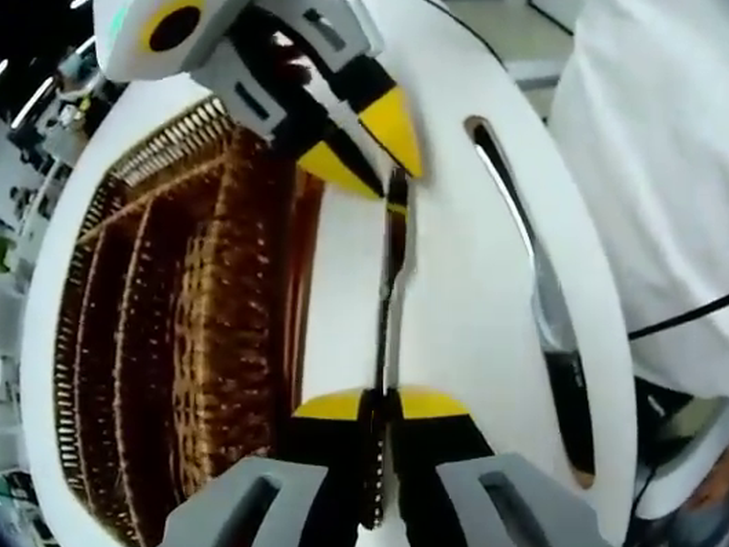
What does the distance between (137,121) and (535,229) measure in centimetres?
64.0

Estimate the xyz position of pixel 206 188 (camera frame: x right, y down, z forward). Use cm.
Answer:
(-10.0, -5.3, 15.8)

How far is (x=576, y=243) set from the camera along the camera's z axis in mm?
124

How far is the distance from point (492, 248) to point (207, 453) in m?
0.15

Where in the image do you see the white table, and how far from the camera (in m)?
(463, 339), 0.123 m

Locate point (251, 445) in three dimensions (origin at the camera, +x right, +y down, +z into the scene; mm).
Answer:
(-50, 77, 107)

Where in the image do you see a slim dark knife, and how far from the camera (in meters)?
(387, 270), 0.141 meters

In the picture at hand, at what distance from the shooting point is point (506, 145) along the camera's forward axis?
154 mm

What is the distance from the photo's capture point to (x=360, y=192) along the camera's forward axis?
15.4 cm

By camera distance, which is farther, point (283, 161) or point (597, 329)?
point (283, 161)

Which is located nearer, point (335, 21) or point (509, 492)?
point (509, 492)

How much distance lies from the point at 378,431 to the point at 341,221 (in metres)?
0.11

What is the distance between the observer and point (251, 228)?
0.14 metres

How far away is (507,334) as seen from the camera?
0.12 metres

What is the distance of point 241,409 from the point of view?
0.11m

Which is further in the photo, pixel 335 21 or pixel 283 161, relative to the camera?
pixel 283 161

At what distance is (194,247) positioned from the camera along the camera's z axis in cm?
18.0

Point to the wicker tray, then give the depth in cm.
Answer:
(174, 325), 16.1 cm

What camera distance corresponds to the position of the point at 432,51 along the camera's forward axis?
20.9cm

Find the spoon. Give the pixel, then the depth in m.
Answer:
(546, 305), 0.118 m

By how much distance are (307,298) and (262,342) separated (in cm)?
3.3
